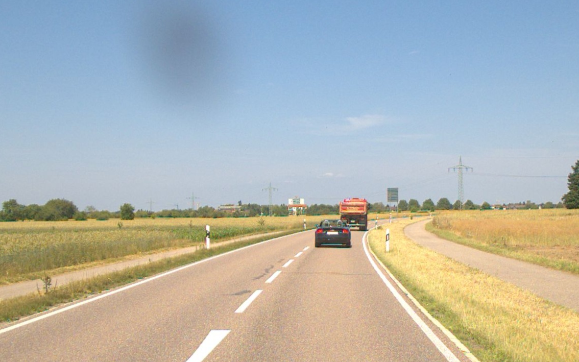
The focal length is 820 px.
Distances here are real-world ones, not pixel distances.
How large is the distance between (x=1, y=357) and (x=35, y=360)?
1.48 feet

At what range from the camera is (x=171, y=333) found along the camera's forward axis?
35.0 ft

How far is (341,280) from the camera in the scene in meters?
19.5

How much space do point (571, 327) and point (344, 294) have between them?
487 centimetres

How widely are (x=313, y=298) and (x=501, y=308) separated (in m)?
3.41

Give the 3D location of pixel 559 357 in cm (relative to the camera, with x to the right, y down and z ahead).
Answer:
(287, 179, 855)

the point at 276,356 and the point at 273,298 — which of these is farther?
the point at 273,298

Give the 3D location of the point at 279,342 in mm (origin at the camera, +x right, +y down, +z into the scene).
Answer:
(-122, 1860, 9899)

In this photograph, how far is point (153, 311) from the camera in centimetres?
1307

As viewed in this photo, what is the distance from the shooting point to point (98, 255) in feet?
134

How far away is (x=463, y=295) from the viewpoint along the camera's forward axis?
14850mm

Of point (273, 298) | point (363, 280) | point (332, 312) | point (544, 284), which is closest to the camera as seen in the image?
point (332, 312)

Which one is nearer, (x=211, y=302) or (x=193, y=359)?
(x=193, y=359)

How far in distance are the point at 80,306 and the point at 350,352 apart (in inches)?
244

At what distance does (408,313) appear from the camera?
13079 mm

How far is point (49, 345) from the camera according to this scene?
9.67m

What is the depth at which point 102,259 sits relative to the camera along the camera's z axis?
40.7 metres

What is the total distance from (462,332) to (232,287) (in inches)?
290

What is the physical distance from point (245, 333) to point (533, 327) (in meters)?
3.90

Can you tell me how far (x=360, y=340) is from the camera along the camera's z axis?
10011mm

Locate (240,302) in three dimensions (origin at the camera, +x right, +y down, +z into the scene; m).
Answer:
(-0.85, 2.04, 14.50)

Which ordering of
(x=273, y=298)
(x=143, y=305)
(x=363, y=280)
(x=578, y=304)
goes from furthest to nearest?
(x=363, y=280), (x=578, y=304), (x=273, y=298), (x=143, y=305)

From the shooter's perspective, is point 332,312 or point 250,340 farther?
point 332,312
